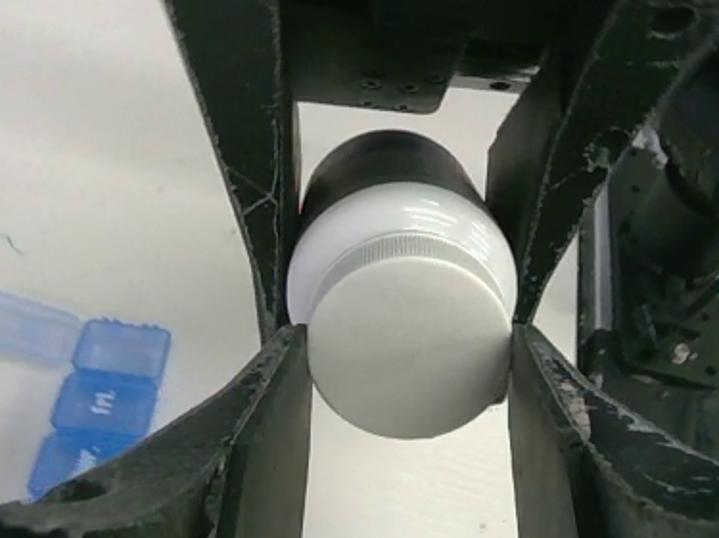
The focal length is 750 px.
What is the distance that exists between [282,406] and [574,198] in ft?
0.27

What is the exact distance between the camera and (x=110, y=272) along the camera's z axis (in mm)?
395

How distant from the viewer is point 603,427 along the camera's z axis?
3.60 inches

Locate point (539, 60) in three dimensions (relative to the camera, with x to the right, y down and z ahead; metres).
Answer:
(0.043, -0.049, 0.173)

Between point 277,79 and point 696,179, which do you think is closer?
point 277,79

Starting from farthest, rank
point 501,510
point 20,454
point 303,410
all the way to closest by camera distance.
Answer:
1. point 501,510
2. point 20,454
3. point 303,410

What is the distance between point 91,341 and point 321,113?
0.751ft

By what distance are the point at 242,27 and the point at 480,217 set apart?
0.06 meters

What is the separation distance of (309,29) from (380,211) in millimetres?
49

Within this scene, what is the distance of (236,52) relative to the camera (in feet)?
0.44

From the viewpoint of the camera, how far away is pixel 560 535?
0.09 m

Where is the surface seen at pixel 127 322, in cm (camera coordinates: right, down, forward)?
(-10.6, 2.4, 35.5)

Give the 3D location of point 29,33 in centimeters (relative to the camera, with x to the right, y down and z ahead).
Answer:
(-21.4, -15.4, 49.7)

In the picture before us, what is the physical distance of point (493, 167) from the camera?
0.20 meters

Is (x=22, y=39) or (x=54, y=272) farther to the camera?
(x=22, y=39)

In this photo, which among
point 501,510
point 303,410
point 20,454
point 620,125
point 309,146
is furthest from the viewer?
point 309,146

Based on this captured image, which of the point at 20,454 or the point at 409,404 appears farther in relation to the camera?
the point at 20,454

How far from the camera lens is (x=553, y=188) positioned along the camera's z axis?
15.6cm

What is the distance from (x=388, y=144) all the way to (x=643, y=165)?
0.39m

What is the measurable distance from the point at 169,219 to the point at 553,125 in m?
0.31

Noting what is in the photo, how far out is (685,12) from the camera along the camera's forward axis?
12.0 cm

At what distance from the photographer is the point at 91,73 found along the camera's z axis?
48.5 centimetres

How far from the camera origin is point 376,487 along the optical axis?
13.78 inches
